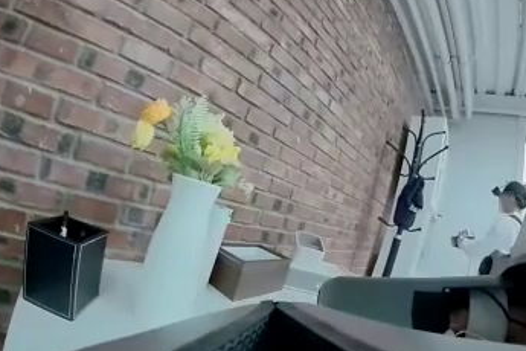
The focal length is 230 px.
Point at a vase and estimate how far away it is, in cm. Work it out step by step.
Pixel: (173, 267)
Edge pixels: (148, 248), (203, 261)
Size in the image = sqrt((203 - 148)^2 + (261 - 248)^2) = 57 px
Actual size: about 8.6 cm
Distance = focal length * actual size / size in the image = 230 * 8.6 / 57 = 34.7 cm
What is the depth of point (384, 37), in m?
1.245
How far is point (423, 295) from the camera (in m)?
0.099
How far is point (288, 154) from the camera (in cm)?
82.6
